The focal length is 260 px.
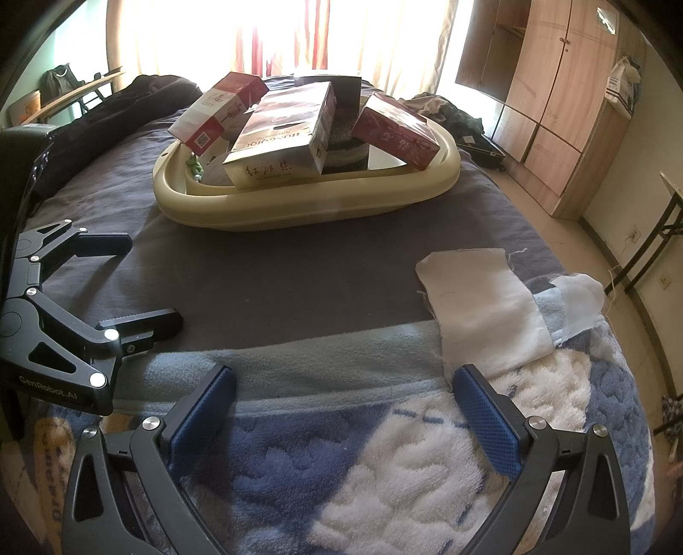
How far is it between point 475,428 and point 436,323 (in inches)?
2.24

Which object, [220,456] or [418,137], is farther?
[418,137]

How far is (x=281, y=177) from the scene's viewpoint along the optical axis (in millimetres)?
143

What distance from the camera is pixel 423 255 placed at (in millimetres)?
160

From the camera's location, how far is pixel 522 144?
1.076m

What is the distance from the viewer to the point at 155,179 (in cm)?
15.8

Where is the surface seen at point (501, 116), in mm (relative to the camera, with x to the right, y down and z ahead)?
(953, -1061, 1148)

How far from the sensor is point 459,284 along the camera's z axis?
0.473 feet

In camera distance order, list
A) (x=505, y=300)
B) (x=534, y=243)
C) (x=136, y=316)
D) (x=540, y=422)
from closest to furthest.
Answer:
(x=540, y=422) < (x=136, y=316) < (x=505, y=300) < (x=534, y=243)

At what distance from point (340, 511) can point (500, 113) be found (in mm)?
1852

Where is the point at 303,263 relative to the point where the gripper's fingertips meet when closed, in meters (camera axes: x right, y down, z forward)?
(-0.027, -0.051, 0.026)

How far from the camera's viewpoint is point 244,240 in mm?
165

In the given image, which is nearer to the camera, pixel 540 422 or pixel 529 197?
pixel 540 422

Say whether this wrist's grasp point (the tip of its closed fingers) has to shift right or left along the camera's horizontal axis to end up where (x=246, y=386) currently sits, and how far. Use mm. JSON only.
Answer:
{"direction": "left", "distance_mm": 47}

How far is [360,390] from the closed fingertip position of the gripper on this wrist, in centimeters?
2.5

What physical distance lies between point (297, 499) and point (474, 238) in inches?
7.36

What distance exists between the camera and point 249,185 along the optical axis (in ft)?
0.484

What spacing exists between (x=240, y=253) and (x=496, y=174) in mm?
1546

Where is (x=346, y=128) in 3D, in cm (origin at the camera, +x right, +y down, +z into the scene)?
(0.0, -11.6, 16.4)

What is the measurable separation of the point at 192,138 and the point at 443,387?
254mm

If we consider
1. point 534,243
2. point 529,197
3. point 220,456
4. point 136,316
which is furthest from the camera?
point 529,197

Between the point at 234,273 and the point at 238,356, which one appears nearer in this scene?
the point at 238,356

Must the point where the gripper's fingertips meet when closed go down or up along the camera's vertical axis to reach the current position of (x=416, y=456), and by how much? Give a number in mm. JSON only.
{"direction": "down", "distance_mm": 30}

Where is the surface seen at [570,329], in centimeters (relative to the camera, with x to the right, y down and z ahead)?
(13.7, 2.5, 11.6)

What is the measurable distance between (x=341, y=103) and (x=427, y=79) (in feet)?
5.875

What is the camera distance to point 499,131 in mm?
1208

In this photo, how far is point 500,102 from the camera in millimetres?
1106
